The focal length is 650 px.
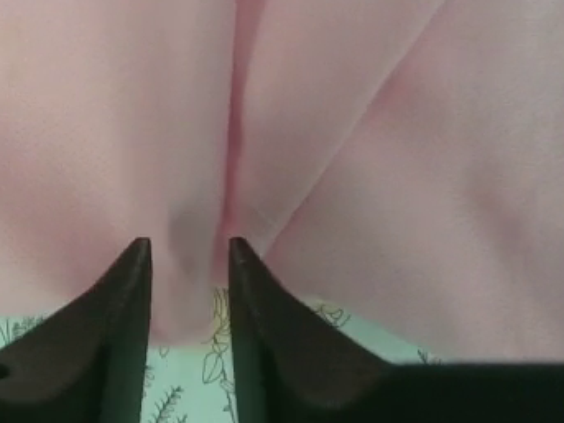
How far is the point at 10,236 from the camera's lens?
163 millimetres

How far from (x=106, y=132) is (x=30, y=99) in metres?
0.021

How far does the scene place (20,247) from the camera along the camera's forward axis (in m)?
0.163

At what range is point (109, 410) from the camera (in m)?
0.090

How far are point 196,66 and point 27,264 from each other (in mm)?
70

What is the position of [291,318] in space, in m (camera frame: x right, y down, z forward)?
(0.001, 0.016, 0.099)

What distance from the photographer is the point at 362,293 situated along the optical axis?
0.174 meters

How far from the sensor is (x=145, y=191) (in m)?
0.158

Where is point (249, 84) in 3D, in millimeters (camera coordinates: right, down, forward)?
(-8, -30, 153)

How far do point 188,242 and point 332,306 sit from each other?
0.144ft

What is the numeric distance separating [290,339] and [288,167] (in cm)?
7.5

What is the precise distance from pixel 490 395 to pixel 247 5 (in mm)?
129

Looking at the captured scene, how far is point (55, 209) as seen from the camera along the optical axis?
0.161 meters

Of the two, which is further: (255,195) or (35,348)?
(255,195)

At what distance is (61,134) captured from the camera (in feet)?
0.511

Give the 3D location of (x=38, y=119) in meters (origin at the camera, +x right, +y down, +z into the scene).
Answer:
(-0.061, -0.023, 0.155)

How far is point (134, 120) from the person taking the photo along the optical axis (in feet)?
0.502

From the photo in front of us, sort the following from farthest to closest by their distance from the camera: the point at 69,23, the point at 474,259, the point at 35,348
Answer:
the point at 474,259
the point at 69,23
the point at 35,348

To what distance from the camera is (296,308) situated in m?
0.103

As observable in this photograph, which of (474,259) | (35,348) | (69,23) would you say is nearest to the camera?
(35,348)

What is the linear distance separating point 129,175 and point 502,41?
92 mm

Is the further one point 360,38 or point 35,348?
point 360,38

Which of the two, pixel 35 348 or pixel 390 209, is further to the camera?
pixel 390 209
